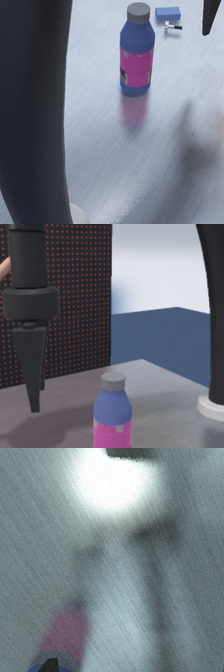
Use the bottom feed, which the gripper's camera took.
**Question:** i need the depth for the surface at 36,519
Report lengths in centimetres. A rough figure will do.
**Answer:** 16 centimetres

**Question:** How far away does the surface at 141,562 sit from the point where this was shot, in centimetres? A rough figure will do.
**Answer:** 16 centimetres

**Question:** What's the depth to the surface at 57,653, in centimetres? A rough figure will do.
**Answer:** 20 centimetres

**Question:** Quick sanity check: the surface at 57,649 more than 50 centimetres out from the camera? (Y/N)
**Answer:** N

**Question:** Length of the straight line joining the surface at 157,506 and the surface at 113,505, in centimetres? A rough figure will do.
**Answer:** 3 centimetres

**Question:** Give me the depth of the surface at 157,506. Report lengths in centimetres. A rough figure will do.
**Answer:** 15 centimetres

